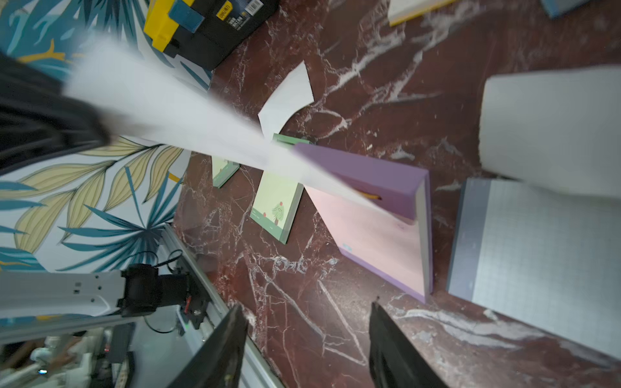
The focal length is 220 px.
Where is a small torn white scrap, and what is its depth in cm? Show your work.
Location: (292, 96)
Endpoints: (260, 124), (309, 80)
Size in pixels = sqrt((309 - 260)^2 + (124 - 80)^2) = 66 px
Physical size ≈ 12.0 cm
Distance from the camera = focal length * physical size / size in pixels = 220 * 12.0 / 66 = 40.0 cm
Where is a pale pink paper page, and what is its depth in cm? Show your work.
Location: (369, 233)
Endpoints: (308, 194), (421, 259)
Size in pixels = sqrt((421 - 308)^2 + (259 - 194)^2) = 130 px
Physical size ≈ 9.4 cm
Distance from the camera = focal length * physical size / size in pixels = 220 * 9.4 / 130 = 15.9 cm
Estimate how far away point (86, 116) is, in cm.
7.2
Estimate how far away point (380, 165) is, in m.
0.116
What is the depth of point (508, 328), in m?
0.162
